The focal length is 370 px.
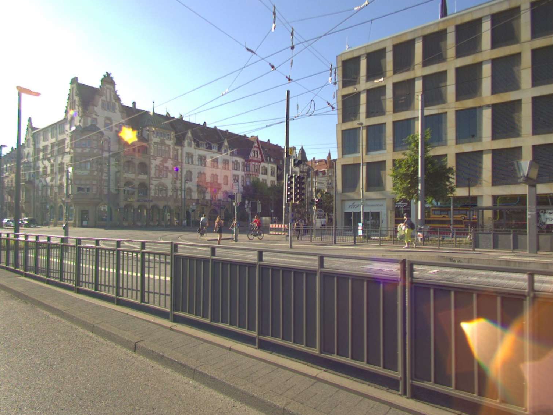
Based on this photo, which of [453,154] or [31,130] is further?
[31,130]

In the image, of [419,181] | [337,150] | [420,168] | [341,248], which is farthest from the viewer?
[337,150]

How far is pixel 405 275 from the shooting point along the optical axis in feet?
34.1

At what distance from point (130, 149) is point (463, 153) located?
171 ft

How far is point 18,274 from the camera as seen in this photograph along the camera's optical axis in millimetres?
8448

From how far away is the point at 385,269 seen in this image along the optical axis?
11.8 meters

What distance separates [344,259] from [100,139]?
183 feet

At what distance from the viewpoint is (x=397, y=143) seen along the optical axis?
36.8m

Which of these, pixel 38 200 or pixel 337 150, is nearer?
pixel 337 150

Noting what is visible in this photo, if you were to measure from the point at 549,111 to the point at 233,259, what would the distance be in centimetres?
2890

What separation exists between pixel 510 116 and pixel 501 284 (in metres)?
27.4

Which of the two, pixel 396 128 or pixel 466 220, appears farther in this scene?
pixel 396 128

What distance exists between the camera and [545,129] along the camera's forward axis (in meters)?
29.7

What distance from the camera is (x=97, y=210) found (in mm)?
58703

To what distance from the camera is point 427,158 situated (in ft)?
93.7

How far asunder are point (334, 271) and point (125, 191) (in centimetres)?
5921

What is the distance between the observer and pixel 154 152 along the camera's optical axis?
65095 mm

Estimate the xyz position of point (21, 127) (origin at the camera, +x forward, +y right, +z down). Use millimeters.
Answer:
(9110, -6631, -2019)

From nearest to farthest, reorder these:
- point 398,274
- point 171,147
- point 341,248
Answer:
1. point 398,274
2. point 341,248
3. point 171,147

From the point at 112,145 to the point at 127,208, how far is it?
10733 millimetres

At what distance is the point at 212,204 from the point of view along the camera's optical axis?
77.5m

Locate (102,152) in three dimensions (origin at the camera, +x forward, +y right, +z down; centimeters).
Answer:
(5942, -2904, -889)

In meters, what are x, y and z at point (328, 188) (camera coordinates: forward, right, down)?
(31.91, 4.39, -1.60)
